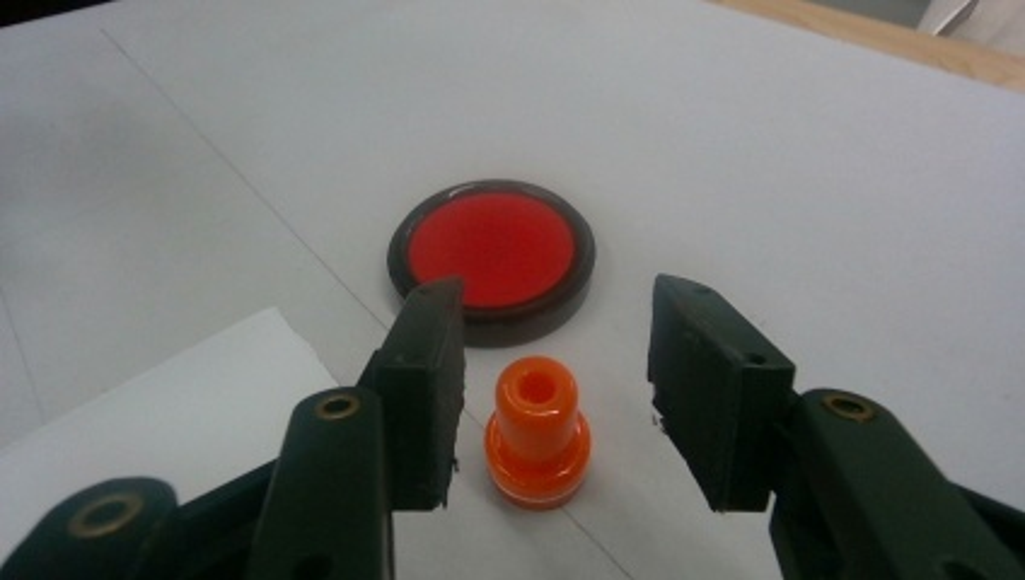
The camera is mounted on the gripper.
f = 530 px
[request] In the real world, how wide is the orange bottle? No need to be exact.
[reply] around 25mm
